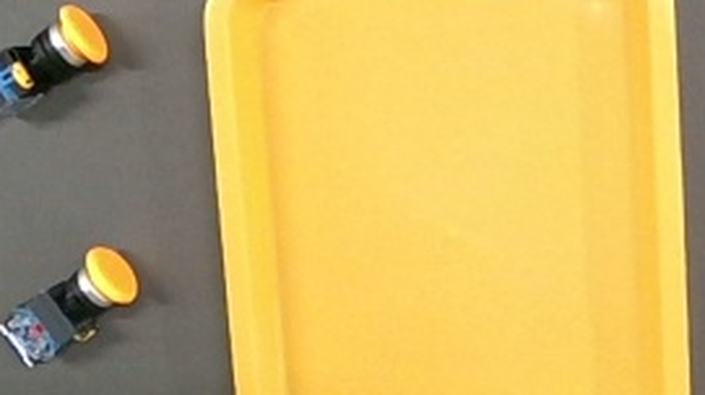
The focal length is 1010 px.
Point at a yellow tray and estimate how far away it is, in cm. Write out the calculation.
Position in the image: (446, 120)
Edge pixels: (223, 239), (681, 217)
Size in the image = √((681 − 223)² + (239 − 217)²) = 459 px
Physical size ≈ 26.5 cm
Distance from the camera = focal length × physical size ÷ size in the image = 1010 × 26.5 ÷ 459 = 58.3 cm
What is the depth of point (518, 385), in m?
0.61
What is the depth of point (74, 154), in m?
0.62
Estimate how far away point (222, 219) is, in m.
0.59
